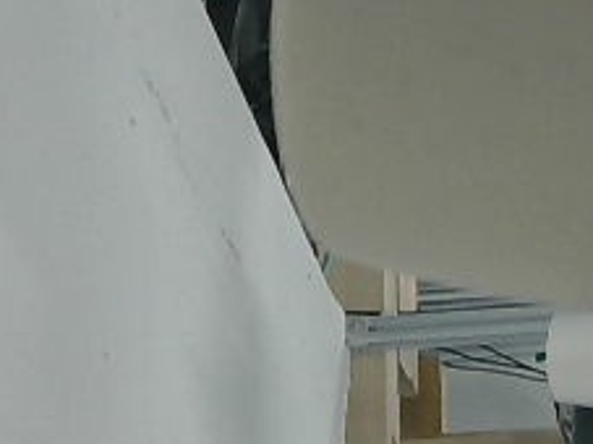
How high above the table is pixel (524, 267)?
9.4 in
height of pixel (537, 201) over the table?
9.5 in
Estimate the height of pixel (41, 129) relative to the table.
0.0 in
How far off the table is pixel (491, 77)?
9.4 in
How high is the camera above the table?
9.6 in
